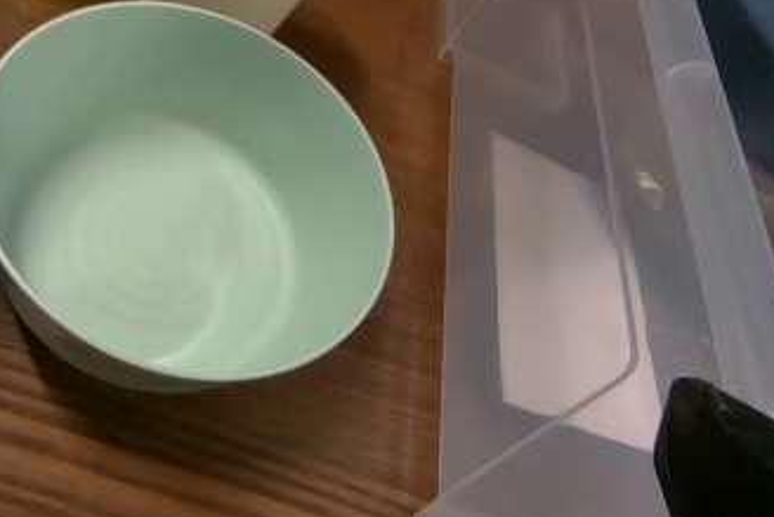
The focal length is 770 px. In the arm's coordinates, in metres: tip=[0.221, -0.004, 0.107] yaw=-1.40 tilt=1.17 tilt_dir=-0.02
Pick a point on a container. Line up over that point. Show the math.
Container: pixel (576, 192)
Where the gripper would land: below the image
Error right in the image ≈ 0.101 m
Error up in the image ≈ 0.088 m
Image right, in the arm's axes = (cos(yaw), sin(yaw)) = (cos(-1.40), sin(-1.40)) = (0.170, -0.985)
Image up, in the arm's axes = (-sin(yaw), cos(yaw)) = (0.985, 0.170)
Move = error right × image right + error up × image up = 0.101 × (0.170, -0.985) + 0.088 × (0.985, 0.170) = (0.104, -0.085) m
New position = tip + move = (0.221, -0.004) + (0.104, -0.085) = (0.325, -0.089) m
Length of the move = √(0.104² + (-0.085)²) = 0.134 m
Already lined up (within 0.02 m)? 0.134 ≥ 0.02, so no
